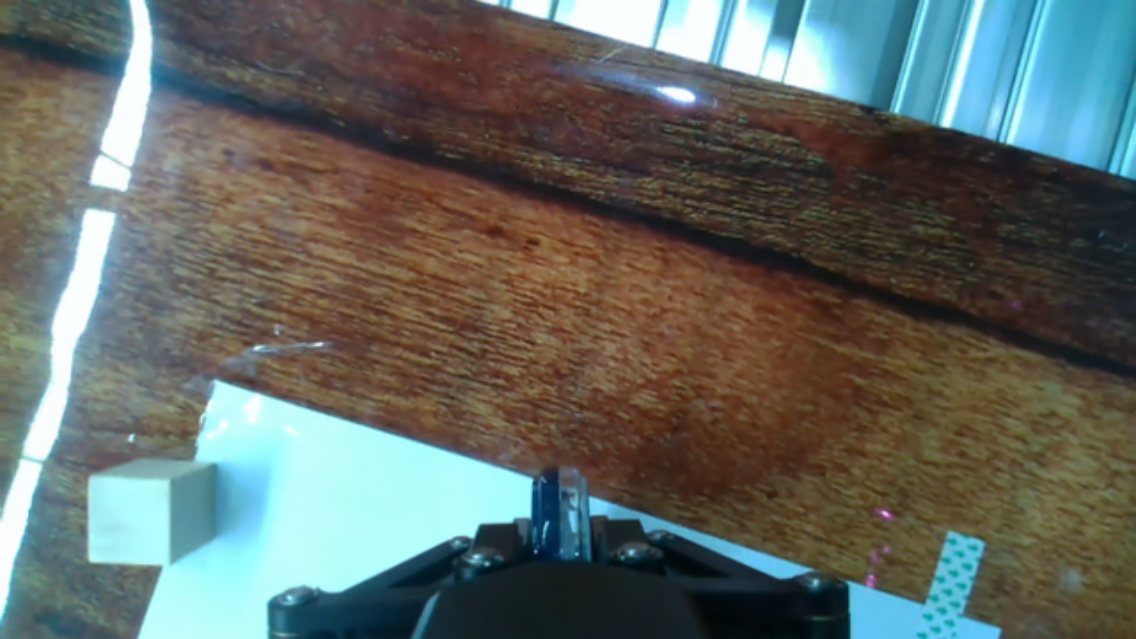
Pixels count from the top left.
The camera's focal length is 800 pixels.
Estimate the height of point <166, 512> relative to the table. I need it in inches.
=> It's 1.2 inches up.
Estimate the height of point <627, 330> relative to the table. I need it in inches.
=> It's 0.0 inches up.
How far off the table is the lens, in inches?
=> It's 11.4 inches up.
